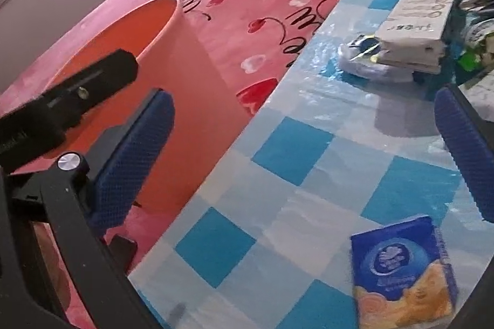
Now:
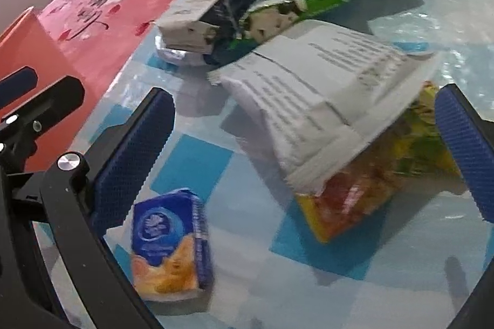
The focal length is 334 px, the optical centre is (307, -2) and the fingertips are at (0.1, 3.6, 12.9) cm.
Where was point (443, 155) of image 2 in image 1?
out of view
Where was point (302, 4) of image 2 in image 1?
out of view
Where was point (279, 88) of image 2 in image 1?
out of view
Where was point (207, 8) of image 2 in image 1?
[442, 27]
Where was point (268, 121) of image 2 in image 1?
out of view
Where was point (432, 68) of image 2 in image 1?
out of view
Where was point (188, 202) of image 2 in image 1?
[430, 229]
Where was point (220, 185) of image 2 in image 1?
[453, 207]
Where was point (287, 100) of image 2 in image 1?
out of view
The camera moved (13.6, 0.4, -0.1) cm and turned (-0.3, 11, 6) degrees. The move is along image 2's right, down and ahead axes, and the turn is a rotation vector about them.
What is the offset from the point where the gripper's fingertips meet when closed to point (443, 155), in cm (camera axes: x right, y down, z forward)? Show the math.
Same point in image 1: out of view, so can't triangulate
Depth ≈ 15.0 cm
Right of the camera ≈ 7.1 cm
Down from the camera ≈ 8.2 cm
From the fingertips = (right, down, depth) - fingertips = (7.1, 8.2, 15.0) - (0.1, 3.6, 12.9) = (7.0, 4.6, 2.1) cm
Would closing now pinch that exact spot? no
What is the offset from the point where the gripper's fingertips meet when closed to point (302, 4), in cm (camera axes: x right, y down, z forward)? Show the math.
Same point in image 1: out of view, so can't triangulate
Depth ≈ 24.7 cm
Right of the camera = (x - centre x) · depth / focal length = (302 - 307) · 24.7 / 334 = -0.4 cm
Down from the camera = (y - centre y) · depth / focal length = (4 - (-2)) · 24.7 / 334 = 0.4 cm
From the fingertips = (right, down, depth) - fingertips = (-0.4, 0.4, 24.7) - (0.1, 3.6, 12.9) = (-0.5, -3.2, 11.8) cm
Would closing now pinch that exact spot? no
